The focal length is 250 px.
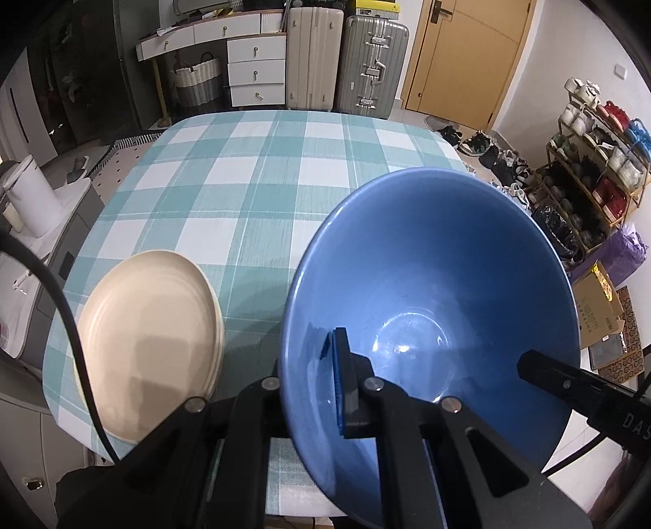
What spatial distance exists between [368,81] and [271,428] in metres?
1.549

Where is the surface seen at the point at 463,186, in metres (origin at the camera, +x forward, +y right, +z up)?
(0.117, 0.078, 0.047)

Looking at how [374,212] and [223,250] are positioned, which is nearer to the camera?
[374,212]

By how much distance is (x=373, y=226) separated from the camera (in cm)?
11.7

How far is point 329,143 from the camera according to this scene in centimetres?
42.1

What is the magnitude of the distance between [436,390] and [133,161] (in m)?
1.699

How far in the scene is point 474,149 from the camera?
1335 mm

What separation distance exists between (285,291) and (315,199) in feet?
0.480

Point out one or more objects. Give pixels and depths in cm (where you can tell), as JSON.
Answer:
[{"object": "white kettle", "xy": [33, 195]}, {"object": "large blue bowl", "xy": [440, 285], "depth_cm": 16.0}]

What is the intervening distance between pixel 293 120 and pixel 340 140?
0.125 m

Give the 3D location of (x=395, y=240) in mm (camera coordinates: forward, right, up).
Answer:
(134, 40, 17)

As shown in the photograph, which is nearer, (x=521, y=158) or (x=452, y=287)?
(x=452, y=287)

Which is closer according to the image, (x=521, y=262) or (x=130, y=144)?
(x=521, y=262)

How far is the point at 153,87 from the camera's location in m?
1.095

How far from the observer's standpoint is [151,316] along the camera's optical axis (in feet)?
0.698

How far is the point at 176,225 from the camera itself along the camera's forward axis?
0.294m

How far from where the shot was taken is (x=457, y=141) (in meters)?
1.281

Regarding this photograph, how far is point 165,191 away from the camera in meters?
0.328
